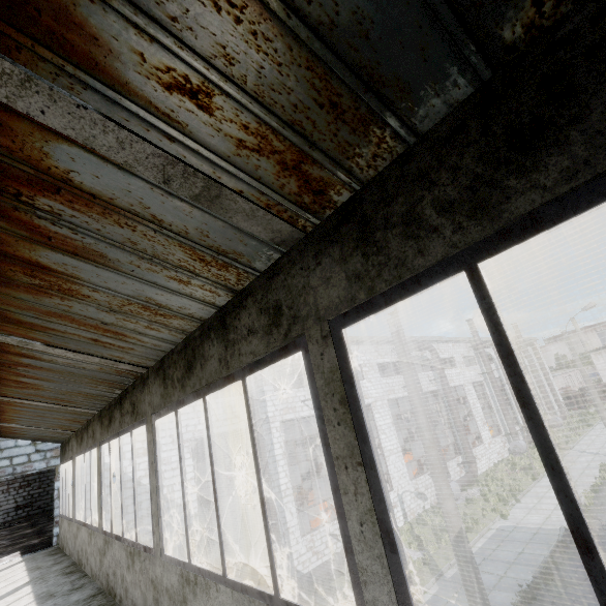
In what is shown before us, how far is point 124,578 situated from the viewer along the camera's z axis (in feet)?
14.6

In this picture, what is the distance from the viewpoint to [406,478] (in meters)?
20.2

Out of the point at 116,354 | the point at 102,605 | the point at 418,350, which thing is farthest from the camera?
the point at 418,350

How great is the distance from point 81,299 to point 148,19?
7.56 ft

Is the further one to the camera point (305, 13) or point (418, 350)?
point (418, 350)

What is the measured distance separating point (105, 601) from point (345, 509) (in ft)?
18.4

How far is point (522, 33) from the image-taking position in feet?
3.88

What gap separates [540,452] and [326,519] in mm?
21352

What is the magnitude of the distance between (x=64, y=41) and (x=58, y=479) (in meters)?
13.1

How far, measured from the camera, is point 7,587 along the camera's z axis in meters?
6.59

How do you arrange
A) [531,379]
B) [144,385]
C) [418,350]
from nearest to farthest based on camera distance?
[144,385], [418,350], [531,379]

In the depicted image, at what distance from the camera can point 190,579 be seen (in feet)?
9.55

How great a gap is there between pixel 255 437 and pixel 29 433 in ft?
33.6

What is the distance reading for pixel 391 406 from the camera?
50841 millimetres

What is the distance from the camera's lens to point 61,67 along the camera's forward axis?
4.32 feet

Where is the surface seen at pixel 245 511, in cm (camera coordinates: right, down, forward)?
(-470, 1713, 2657)

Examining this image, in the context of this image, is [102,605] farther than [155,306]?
Yes

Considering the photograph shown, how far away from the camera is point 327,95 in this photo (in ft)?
4.51

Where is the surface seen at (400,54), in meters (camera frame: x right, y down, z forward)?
(0.36, -0.91, 1.25)

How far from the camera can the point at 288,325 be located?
211 centimetres

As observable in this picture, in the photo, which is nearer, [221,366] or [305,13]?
[305,13]

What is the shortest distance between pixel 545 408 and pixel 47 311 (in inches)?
2022

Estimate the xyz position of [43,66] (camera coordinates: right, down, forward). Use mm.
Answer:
(-1000, -910, 1315)
